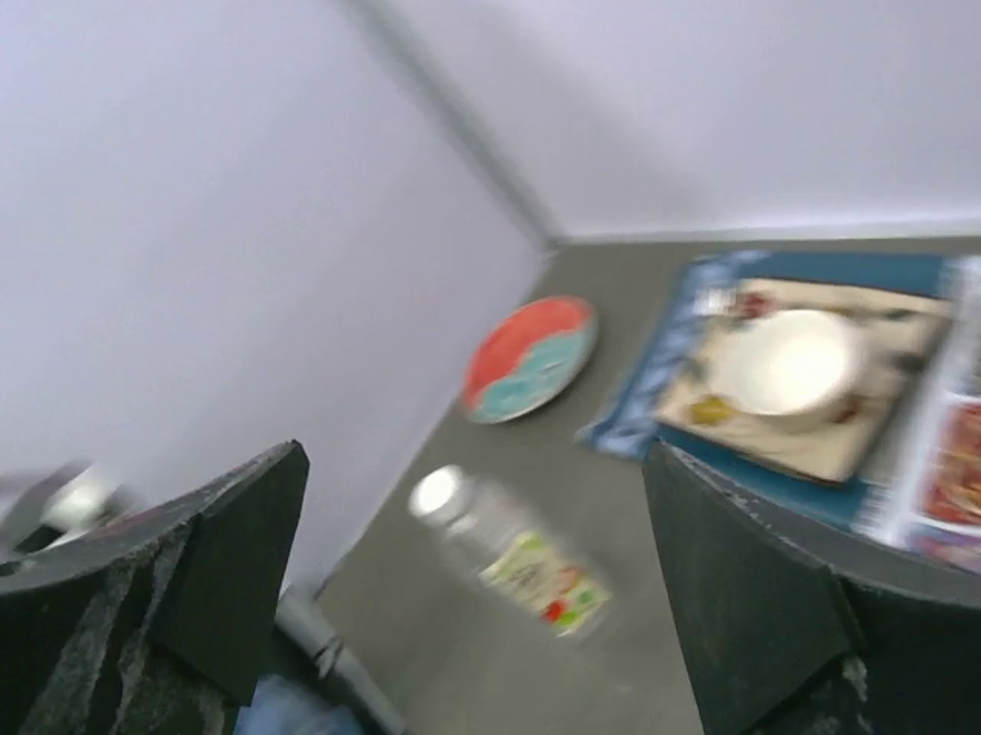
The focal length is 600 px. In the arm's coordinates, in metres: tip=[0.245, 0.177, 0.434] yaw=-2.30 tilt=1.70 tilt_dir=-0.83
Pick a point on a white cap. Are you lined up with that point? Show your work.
White cap: pixel (440, 496)
Spot straight below the gripper: below the picture
Offset right in the picture ≈ -0.177 m
Offset up in the picture ≈ 0.186 m
Picture right, in the arm's axes = (cos(yaw), sin(yaw)) = (cos(-2.30), sin(-2.30)) = (-0.666, -0.746)
Picture up, in the arm's axes = (-sin(yaw), cos(yaw)) = (0.746, -0.666)
Move = offset right × picture right + offset up × picture up = -0.177 × (-0.666, -0.746) + 0.186 × (0.746, -0.666) = (0.257, 0.008) m
New position = tip + move = (0.245, 0.177) + (0.257, 0.008) = (0.502, 0.185) m
Distance to move = √(0.257² + 0.008²) = 0.257 m
Lined up (within 0.02 m)? 0.257 ≥ 0.02, so no
